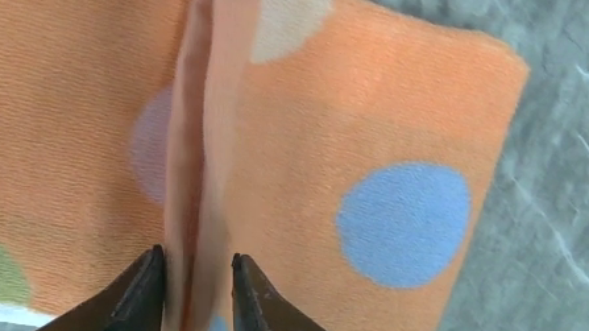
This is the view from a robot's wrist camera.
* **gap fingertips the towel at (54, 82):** 6.6cm.
